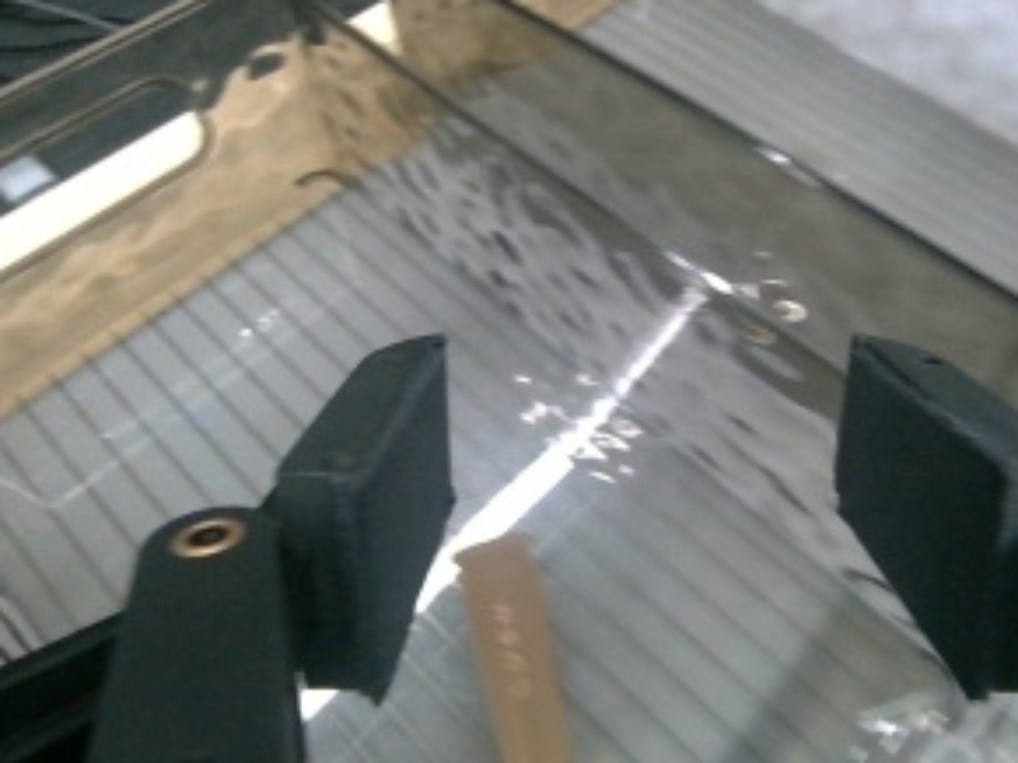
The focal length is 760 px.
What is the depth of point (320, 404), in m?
0.222
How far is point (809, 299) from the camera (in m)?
0.191
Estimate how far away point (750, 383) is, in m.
0.205
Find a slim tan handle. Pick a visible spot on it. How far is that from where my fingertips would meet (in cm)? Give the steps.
Where the fingertips would meet: pixel (642, 393), depth ~ 11.4 cm
Slim tan handle: pixel (502, 589), depth ~ 19.4 cm
Forward = object depth - fingertip depth = 19.4 - 11.4 = 8.0 cm
Right of the fingertips ~ -2.9 cm
Down from the fingertips ~ 5.6 cm
Straight-line distance = sqrt(forward**2 + right**2 + down**2) = sqrt(8.0**2 + (-2.9)**2 + 5.6**2) = 10.2 cm
